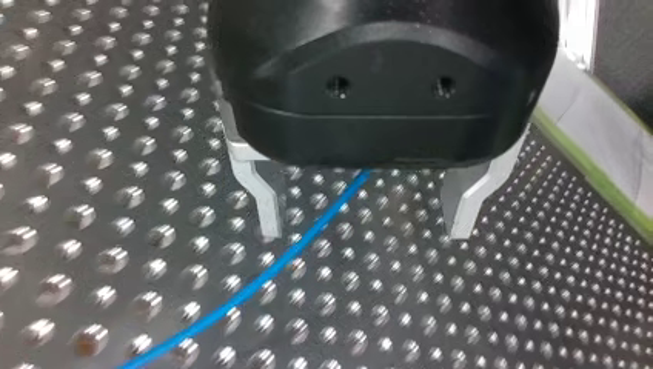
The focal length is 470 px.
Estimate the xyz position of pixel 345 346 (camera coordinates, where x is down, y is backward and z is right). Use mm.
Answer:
(60, -191, 6)

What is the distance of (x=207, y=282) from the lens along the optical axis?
0.574 ft

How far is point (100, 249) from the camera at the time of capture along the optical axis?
16.1 centimetres

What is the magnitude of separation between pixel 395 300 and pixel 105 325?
12.5 cm

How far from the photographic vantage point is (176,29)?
25.6cm

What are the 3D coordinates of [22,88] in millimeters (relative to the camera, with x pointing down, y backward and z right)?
(-43, -183, -121)

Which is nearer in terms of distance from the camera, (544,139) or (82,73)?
(82,73)

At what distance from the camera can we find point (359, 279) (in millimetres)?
218

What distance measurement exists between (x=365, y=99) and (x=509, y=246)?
0.250 m

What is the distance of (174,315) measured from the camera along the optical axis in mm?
161

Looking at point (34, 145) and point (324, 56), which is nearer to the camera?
point (324, 56)

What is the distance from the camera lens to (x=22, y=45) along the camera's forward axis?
195 millimetres

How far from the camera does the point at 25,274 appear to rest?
14.4cm

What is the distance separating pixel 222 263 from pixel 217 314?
2.3 centimetres

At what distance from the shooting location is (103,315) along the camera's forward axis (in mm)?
149

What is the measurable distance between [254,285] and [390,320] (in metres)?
0.069

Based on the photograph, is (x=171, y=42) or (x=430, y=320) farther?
(x=171, y=42)
